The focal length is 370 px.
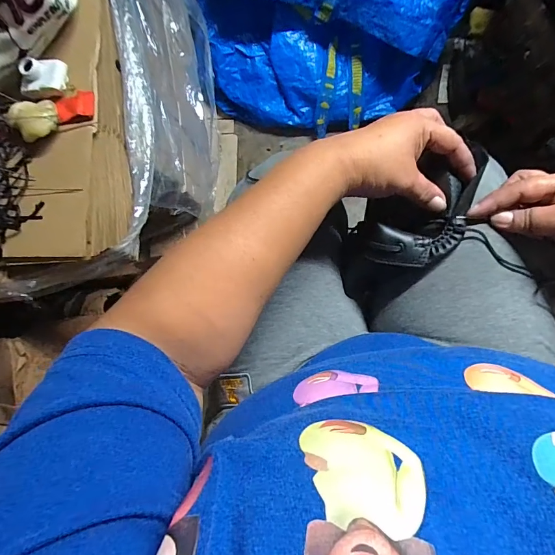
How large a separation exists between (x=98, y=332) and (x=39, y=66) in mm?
289

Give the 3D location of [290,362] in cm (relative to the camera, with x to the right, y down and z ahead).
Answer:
(1.2, 7.8, 33.9)

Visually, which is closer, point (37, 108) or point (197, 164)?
point (37, 108)

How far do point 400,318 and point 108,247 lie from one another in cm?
29.3

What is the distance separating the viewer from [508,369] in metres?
0.219

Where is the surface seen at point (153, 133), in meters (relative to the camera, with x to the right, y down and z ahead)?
(-0.131, -0.152, 0.391)

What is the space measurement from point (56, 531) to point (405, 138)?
12.02 inches

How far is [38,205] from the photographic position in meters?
0.347

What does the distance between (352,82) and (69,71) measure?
1.725 feet

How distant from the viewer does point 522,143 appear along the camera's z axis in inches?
26.76

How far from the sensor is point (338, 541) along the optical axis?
12.8cm

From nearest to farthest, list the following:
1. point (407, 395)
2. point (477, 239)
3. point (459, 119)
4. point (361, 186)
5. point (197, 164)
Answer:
1. point (407, 395)
2. point (361, 186)
3. point (477, 239)
4. point (197, 164)
5. point (459, 119)

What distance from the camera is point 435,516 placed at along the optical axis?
13.4 centimetres

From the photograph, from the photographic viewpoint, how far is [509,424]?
0.545 ft

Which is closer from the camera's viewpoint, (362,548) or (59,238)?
(362,548)

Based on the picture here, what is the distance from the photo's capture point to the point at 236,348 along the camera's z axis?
251 mm

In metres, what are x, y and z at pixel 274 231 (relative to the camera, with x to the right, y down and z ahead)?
(-0.002, -0.031, 0.250)

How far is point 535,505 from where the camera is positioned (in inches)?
5.41

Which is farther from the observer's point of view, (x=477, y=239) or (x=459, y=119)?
(x=459, y=119)

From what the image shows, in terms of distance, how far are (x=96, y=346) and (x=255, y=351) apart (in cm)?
16.8

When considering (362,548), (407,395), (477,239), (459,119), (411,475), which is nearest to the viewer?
(362,548)

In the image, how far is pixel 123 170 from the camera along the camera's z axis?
38.4 centimetres

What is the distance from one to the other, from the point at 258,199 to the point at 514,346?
247mm
